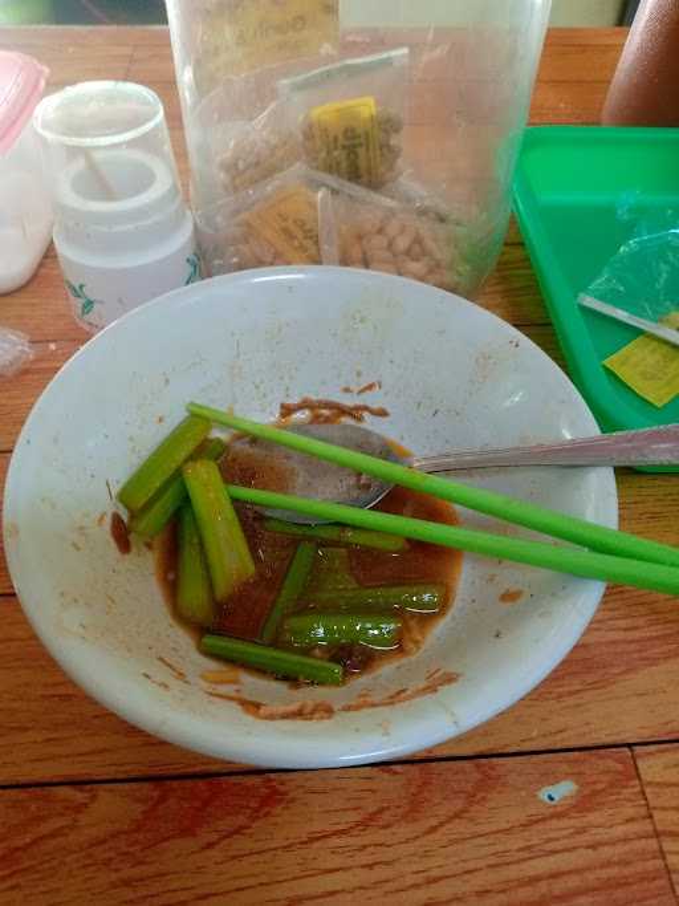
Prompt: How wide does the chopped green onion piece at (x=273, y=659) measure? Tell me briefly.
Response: Around 0.8 cm, I'd say.

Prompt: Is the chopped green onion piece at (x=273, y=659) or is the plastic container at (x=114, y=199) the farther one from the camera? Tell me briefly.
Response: The plastic container is farther.

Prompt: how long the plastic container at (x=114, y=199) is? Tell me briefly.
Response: That's around 9.1 cm.

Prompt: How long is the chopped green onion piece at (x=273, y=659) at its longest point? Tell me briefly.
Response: Roughly 4.8 cm at its longest.

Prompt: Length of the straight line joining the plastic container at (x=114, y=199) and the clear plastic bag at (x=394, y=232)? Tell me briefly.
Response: 11.6 cm

